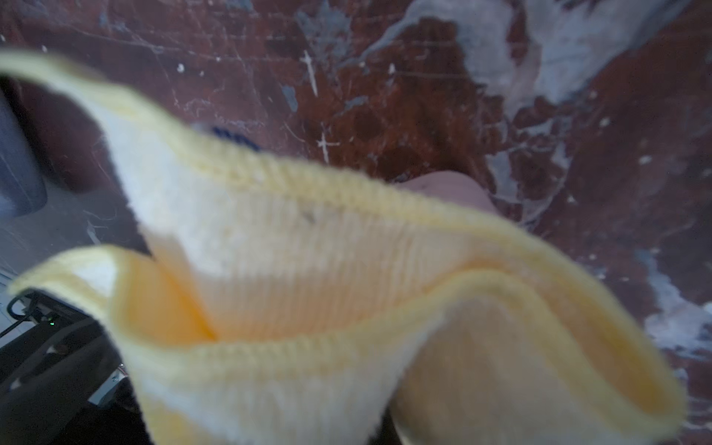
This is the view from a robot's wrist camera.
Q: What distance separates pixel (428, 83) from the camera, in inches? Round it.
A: It's about 3 in away.
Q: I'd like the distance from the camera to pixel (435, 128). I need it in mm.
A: About 81 mm.
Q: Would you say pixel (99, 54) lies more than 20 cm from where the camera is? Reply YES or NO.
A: NO.
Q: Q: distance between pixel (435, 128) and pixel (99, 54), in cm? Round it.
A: Close to 15 cm.
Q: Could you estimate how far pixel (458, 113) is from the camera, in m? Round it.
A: Looks like 0.08 m.
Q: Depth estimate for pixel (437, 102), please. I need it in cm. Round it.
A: It's 8 cm away.
